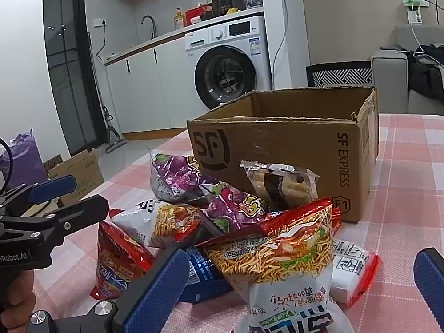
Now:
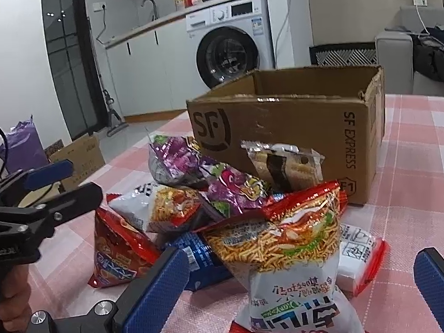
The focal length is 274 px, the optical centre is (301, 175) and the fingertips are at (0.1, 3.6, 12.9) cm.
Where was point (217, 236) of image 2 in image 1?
[217, 250]
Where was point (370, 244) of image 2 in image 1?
[363, 258]
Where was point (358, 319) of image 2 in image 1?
[352, 328]
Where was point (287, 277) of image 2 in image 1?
[284, 287]
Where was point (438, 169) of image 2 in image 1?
[430, 186]
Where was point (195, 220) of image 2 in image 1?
[196, 236]
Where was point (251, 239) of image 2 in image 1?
[249, 253]
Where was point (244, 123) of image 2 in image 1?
[242, 144]
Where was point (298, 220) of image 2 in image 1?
[294, 235]
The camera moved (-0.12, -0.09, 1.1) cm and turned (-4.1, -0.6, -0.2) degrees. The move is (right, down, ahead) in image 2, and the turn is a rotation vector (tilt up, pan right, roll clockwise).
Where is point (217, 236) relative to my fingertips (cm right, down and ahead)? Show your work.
Same point in image 1: (217, 250)
Lens distortion: small
Corrected for the turn = (217, 250) rotated by (4.1, 0.6, 0.2) degrees = (221, 229)
Shift in y = 229 - 236 = -7 px, too small to triangulate
Estimated depth: about 14.3 cm
Right of the camera: about -4.6 cm
Down from the camera: about 3.4 cm
From the fingertips = (right, down, depth) - fingertips = (-4.6, 3.4, 14.3) - (0.1, 3.6, 12.9) = (-4.7, -0.2, 1.4) cm
If I closed now, would that point be between the fingertips? maybe
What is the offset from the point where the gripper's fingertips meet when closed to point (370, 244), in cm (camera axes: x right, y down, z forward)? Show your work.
Same point in image 1: (363, 258)
Lens distortion: small
Corrected for the turn = (363, 258) rotated by (4.1, 0.6, 0.2) degrees = (365, 237)
Shift in y = 237 - 244 = -7 px, too small to triangulate
Estimated depth: about 18.6 cm
Right of the camera: about 4.9 cm
Down from the camera: about 4.9 cm
From the fingertips = (right, down, depth) - fingertips = (4.9, 4.9, 18.6) - (0.1, 3.6, 12.9) = (4.8, 1.3, 5.7) cm
If I closed now, would that point be between the fingertips? no
